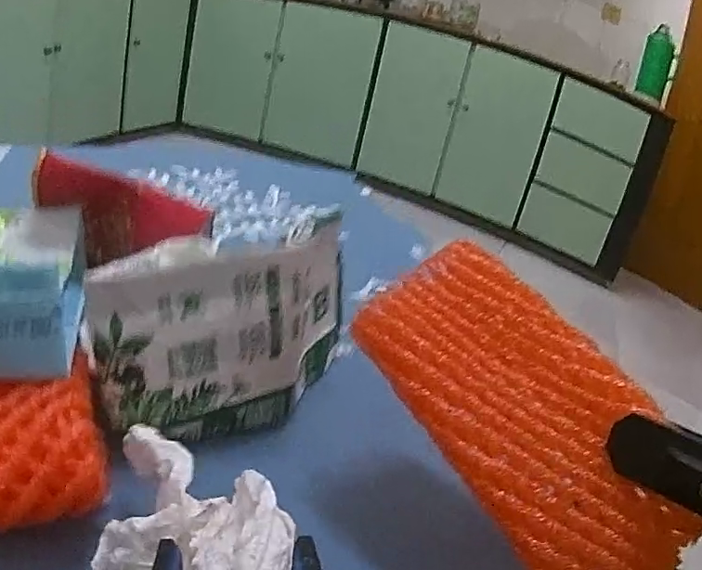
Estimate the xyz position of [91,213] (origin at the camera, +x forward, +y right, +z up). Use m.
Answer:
(0.237, -0.114, 0.036)

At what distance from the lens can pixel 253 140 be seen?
2.587m

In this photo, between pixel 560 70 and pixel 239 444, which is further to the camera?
pixel 560 70

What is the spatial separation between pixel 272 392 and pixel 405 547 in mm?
75

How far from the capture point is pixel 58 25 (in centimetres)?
175.6

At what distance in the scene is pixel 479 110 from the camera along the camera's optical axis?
7.165ft

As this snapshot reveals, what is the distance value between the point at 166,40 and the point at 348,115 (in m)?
0.896

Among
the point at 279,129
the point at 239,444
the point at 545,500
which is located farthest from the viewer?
the point at 279,129

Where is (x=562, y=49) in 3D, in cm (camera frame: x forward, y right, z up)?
(243.0, 103.4, 114.7)

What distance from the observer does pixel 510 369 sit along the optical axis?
173 millimetres

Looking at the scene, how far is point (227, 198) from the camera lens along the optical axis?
0.437 metres

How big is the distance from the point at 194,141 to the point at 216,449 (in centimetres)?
256.5

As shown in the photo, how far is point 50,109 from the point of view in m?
1.881

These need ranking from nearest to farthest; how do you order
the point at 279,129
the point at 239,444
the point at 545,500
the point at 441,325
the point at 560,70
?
the point at 545,500, the point at 441,325, the point at 239,444, the point at 560,70, the point at 279,129

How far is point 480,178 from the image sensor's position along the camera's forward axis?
7.475 feet

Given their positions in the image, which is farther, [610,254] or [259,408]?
[610,254]

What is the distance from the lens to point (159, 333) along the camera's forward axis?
0.177 m

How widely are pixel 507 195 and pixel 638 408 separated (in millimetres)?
2204

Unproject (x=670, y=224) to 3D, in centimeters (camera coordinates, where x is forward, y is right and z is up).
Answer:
(247.1, 157.0, 37.2)

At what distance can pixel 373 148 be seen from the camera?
7.871ft

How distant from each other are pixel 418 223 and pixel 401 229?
1.783m

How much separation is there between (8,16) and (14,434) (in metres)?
1.988

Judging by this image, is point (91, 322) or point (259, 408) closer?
point (91, 322)
